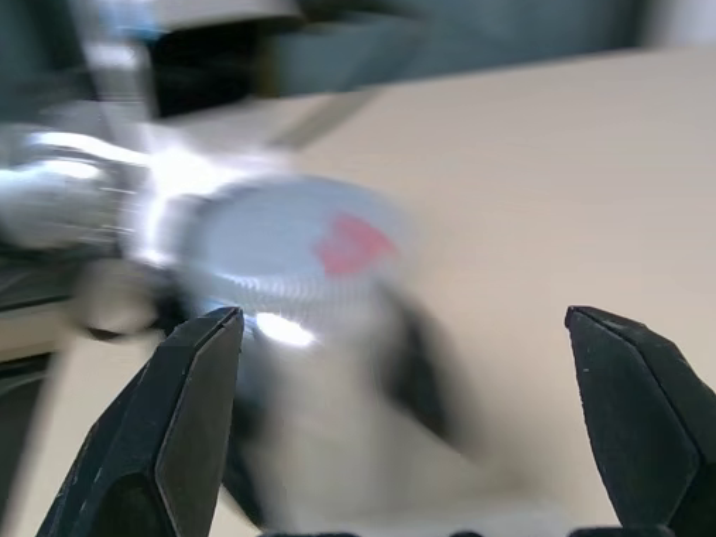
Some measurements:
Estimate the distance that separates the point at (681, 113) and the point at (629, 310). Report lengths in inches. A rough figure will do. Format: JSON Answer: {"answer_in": 15}
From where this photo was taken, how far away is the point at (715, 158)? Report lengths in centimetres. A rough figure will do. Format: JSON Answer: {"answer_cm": 54}
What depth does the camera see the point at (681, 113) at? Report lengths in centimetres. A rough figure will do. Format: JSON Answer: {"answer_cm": 64}
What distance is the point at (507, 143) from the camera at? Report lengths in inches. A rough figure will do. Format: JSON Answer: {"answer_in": 24}
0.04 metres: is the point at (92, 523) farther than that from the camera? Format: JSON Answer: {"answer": true}
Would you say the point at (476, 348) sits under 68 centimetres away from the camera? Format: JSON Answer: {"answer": true}
